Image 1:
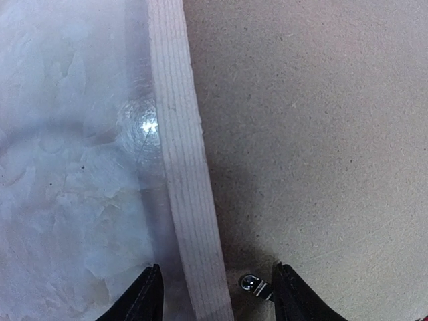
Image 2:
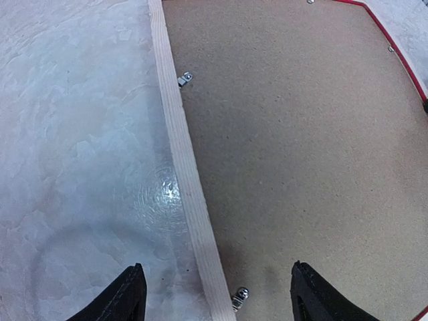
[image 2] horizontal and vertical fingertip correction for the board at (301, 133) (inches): right by 2.8, up by 1.0
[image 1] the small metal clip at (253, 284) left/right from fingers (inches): right by 0.6
